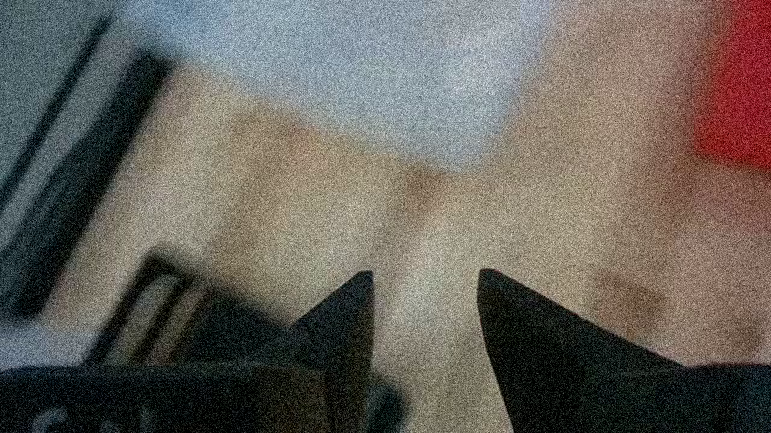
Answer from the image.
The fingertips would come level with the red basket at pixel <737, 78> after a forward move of 5.5 inches.
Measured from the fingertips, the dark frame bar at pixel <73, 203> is 12.1 inches away.
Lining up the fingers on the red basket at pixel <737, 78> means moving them 7.4 inches to the right and 2.2 inches up.
